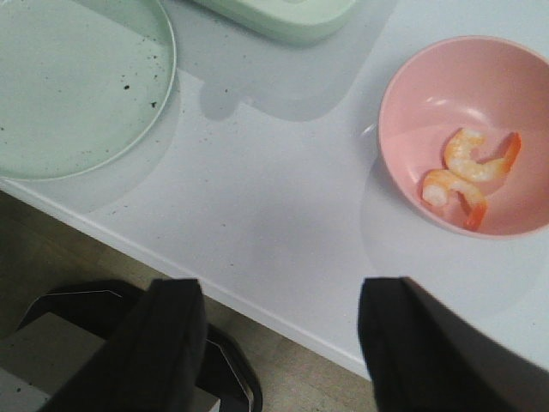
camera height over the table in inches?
11.9 inches

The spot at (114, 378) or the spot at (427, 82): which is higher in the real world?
The spot at (114, 378)

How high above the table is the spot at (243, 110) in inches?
0.0 inches

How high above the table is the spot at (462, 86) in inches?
1.2 inches

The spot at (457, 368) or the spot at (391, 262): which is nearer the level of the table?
The spot at (391, 262)

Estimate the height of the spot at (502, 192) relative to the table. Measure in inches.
0.7 inches

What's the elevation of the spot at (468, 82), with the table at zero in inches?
1.3 inches

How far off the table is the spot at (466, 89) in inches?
1.1 inches

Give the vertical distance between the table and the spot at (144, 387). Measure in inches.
8.8 inches

